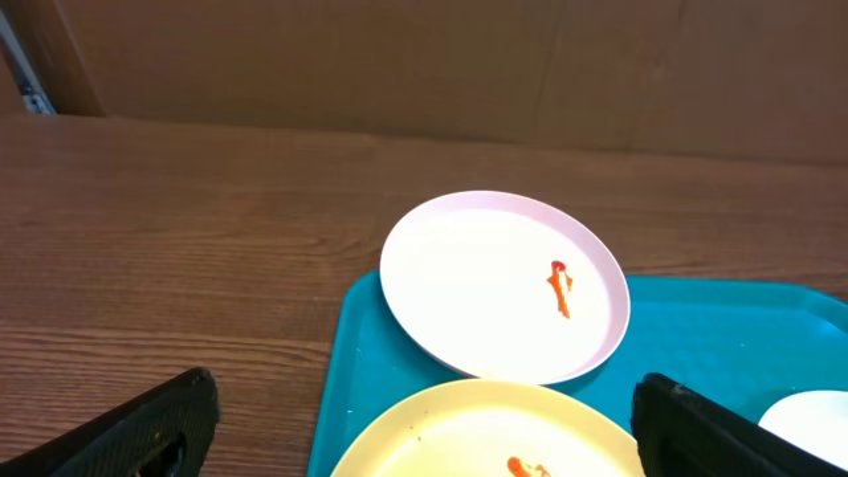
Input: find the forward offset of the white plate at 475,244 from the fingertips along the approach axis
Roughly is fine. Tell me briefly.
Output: Around 25 centimeters to go.
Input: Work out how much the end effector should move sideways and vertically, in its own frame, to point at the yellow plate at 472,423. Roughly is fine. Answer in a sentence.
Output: You'd move 3 centimeters to the right and 13 centimeters down.
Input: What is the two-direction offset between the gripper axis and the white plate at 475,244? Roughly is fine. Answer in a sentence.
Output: Aligning the claw with the white plate at 475,244 in the gripper frame takes 4 centimeters to the right and 9 centimeters down.
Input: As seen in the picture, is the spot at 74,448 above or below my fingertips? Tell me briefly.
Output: The spot at 74,448 appears below the fingertips in the picture.
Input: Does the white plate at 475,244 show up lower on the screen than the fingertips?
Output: No.
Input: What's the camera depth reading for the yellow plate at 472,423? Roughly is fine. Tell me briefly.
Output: Depth: 25 centimeters.
